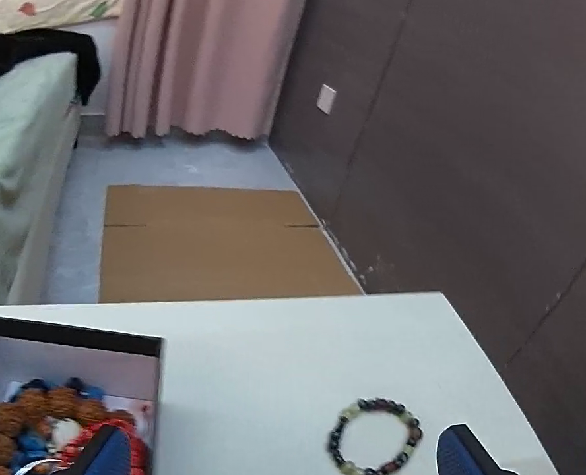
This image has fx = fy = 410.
- depth to pixel x=68, y=296 (centimeters): 82.7
- nearer item, pixel x=70, y=385 vs pixel x=482, y=337: pixel x=70, y=385
- farthest of pixel x=82, y=87 and pixel x=468, y=203: pixel x=82, y=87
- camera distance pixel x=308, y=47 minus pixel x=339, y=357 (centimeters): 119.6
- pixel x=82, y=87 / pixel x=68, y=296 distance (centimeters): 71.2
